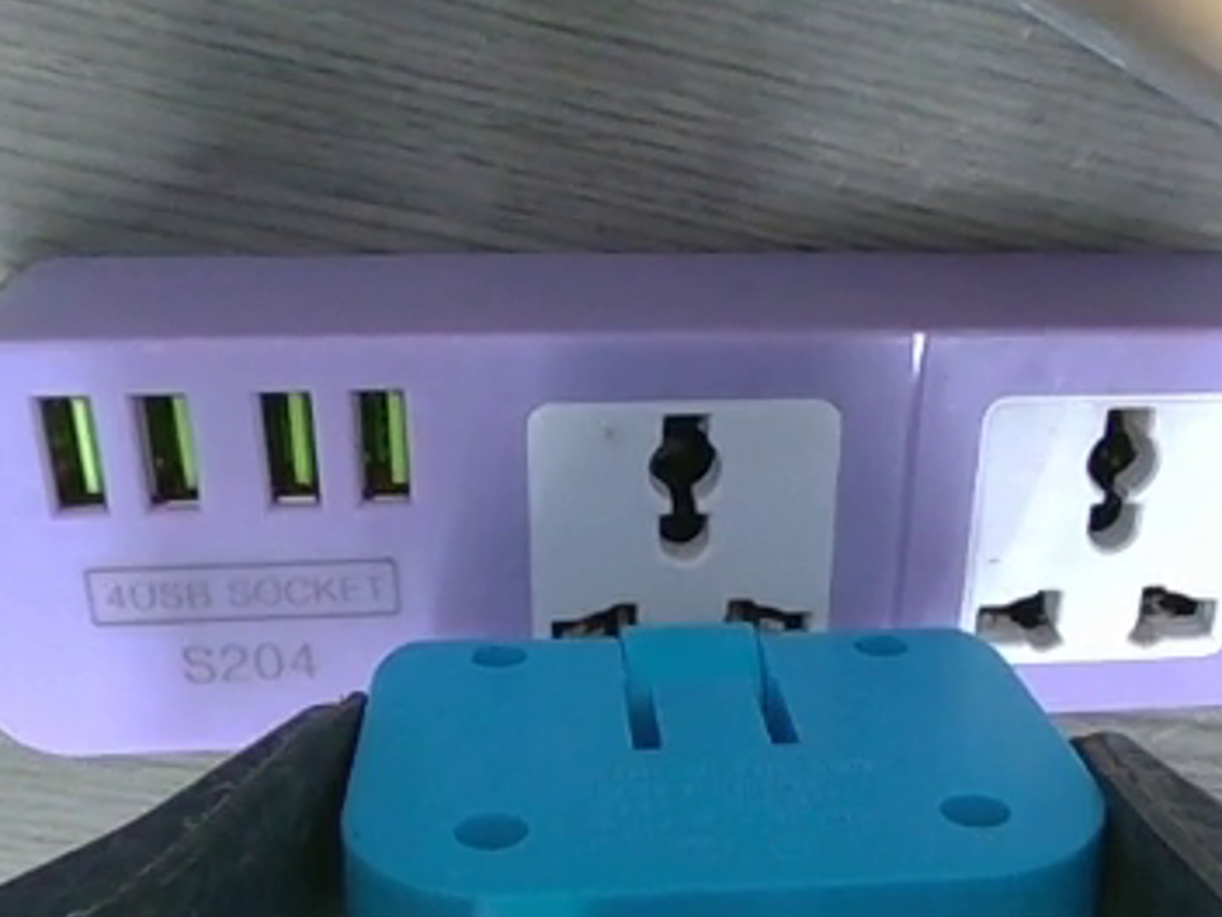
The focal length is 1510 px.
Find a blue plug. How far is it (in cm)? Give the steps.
Position in the image: (723, 838)
Endpoints: (348, 864), (1101, 820)
Span in pixels = sqrt((1101 - 348)**2 + (864 - 820)**2) = 754 px
True span ~ 6.1 cm
Depth = focal length * true span / span in pixels = 1510 * 6.1 / 754 = 12.2 cm
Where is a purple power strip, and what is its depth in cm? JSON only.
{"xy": [171, 620], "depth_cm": 16.2}
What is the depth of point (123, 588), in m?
0.16
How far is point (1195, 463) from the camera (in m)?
0.17
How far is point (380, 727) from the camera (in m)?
0.14
